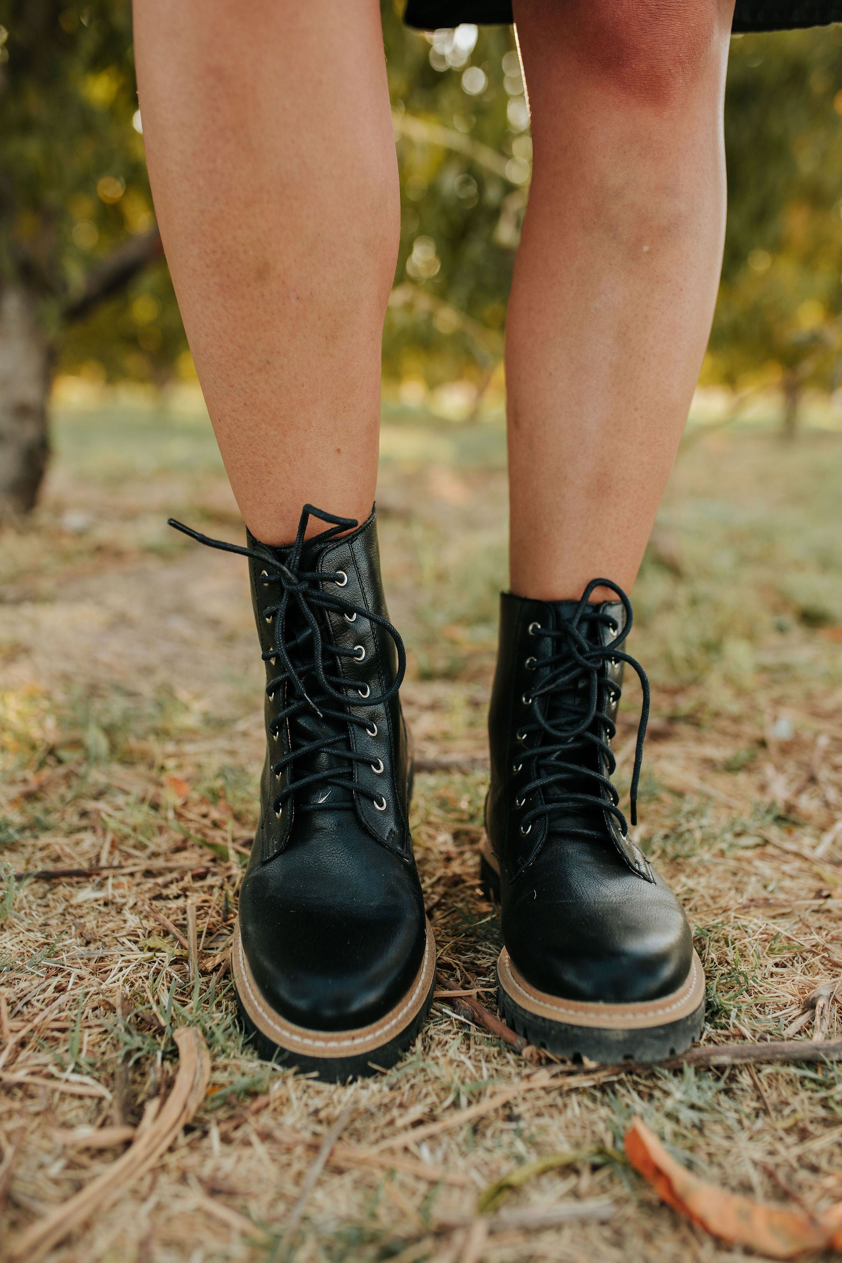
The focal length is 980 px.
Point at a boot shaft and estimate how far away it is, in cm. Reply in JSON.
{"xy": [341, 673], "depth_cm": 57.9}
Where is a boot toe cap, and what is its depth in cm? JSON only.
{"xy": [332, 940], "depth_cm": 50.7}
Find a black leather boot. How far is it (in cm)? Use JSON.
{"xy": [328, 813], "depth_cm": 56.1}
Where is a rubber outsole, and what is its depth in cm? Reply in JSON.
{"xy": [593, 1018], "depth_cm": 49.5}
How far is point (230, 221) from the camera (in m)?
0.485
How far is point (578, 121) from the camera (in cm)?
57.5
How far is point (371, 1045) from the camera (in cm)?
49.0
